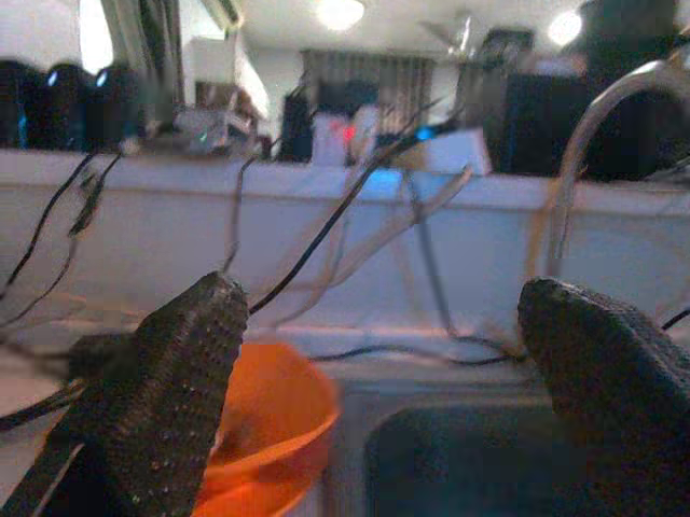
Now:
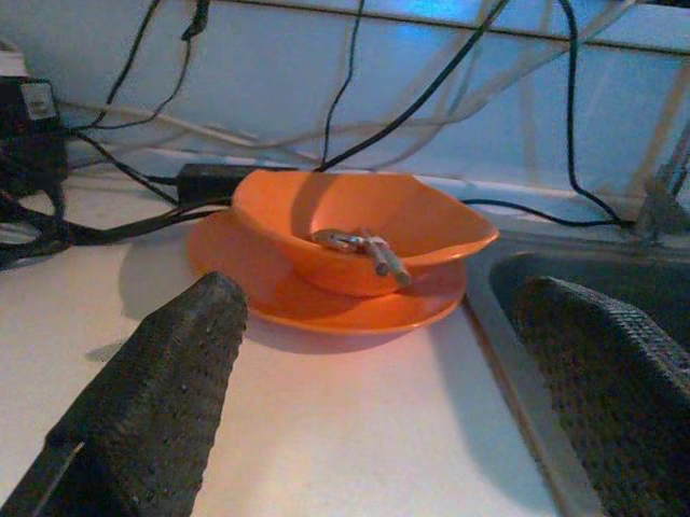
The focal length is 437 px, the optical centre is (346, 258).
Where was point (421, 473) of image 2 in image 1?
out of view
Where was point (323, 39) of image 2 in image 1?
[208, 219]
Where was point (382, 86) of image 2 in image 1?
[266, 255]
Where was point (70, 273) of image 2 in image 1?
out of view
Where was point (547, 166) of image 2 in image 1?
[434, 311]
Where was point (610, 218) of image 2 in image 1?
[501, 354]
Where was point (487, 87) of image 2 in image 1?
[363, 248]
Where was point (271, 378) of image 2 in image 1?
out of view
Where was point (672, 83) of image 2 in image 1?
[526, 233]
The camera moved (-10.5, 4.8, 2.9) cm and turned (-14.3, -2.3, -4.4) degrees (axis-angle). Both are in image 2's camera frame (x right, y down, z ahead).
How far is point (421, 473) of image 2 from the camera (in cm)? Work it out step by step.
In image 1: out of view, so can't triangulate
Depth by eye ~ 19.5 cm
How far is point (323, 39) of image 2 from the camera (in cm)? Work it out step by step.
In image 1: (208, 219)
Lens distortion: small
Corrected for the turn = (208, 219) rotated by (14.3, 2.3, 4.4) degrees = (228, 95)
Shift in x = 228 - 323 = -95 px
Pixels from centre = 228 - 346 = -118 px
Depth = (focal length * move right - pixels from centre * move ahead) / shift = (437 * (-10.5) - (-118) * 2.9) / (-95) = (-4588.5 - (-342.2)) / (-95) = -4246.3 / (-95) = 44.7 cm
